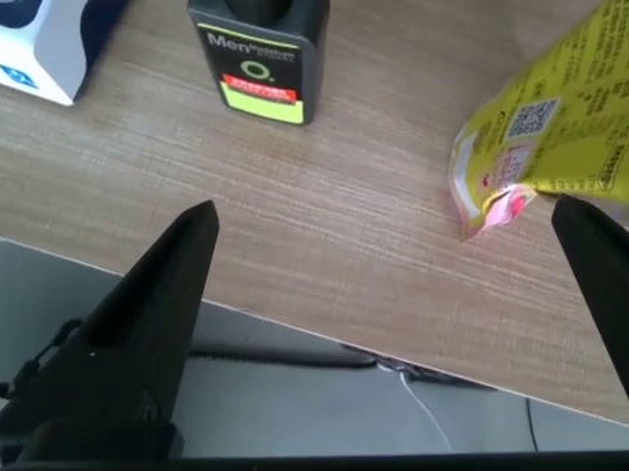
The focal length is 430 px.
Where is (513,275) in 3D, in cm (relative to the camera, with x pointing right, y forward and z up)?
(13.9, 29.1, -2.8)

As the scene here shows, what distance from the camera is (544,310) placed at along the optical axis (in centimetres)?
28.7

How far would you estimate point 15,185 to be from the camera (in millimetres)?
287

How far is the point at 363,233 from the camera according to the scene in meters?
0.292

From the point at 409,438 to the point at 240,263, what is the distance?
2.625ft

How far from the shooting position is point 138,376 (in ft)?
0.254

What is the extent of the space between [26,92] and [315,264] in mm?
221

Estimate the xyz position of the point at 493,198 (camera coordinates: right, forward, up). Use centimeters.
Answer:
(9.6, 22.3, 2.0)

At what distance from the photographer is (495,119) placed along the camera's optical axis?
250 millimetres

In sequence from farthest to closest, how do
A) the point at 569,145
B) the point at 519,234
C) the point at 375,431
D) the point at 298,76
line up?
the point at 375,431, the point at 519,234, the point at 298,76, the point at 569,145

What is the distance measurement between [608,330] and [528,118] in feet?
0.517

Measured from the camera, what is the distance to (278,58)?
0.221 m

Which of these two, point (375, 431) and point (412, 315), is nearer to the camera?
point (412, 315)

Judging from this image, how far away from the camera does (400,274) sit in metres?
0.288

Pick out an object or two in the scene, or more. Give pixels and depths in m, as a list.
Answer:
- propped snack pouch (625, 118): 0.159 m

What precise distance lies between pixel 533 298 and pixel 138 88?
0.309 metres

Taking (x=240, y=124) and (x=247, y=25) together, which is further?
(x=240, y=124)

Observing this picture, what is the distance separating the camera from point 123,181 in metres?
0.290
